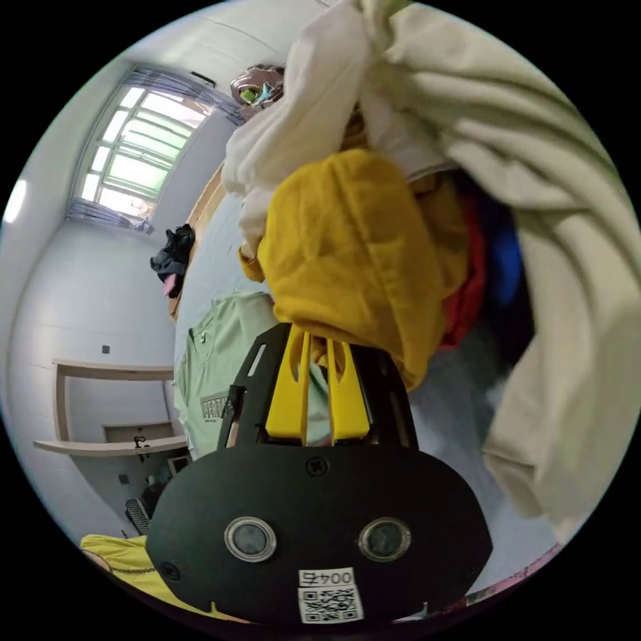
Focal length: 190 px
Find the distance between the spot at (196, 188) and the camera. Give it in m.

2.317m

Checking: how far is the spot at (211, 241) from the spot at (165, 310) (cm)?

275.6cm

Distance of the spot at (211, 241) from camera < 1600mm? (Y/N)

Y

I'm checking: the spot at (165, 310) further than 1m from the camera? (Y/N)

Y

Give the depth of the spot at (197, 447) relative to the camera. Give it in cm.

59.2cm

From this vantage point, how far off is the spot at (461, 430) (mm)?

170mm

